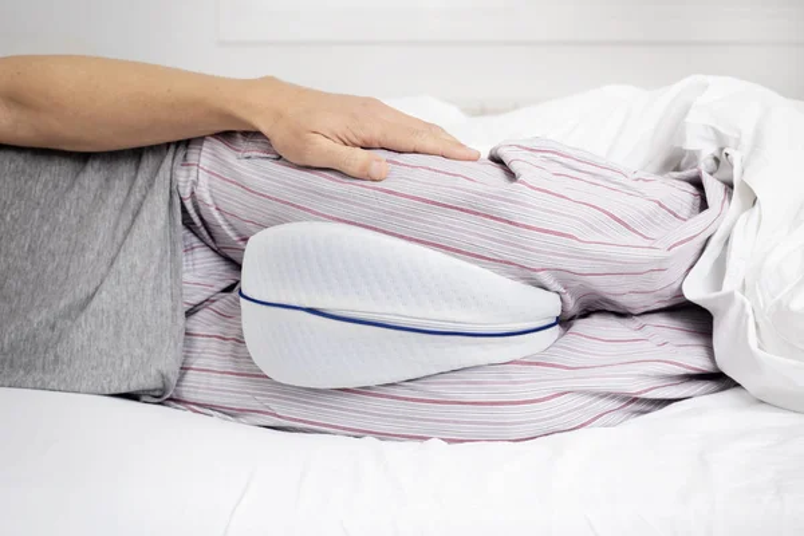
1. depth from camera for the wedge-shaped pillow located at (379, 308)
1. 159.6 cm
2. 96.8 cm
2
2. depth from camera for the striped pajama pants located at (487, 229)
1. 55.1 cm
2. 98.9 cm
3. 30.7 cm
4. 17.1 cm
2
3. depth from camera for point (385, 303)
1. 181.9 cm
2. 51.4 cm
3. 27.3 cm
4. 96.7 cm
4
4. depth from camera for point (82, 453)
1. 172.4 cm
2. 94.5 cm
2
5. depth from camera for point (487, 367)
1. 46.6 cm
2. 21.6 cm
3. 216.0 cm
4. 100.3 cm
4
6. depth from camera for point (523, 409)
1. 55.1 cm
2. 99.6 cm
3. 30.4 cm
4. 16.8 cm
2
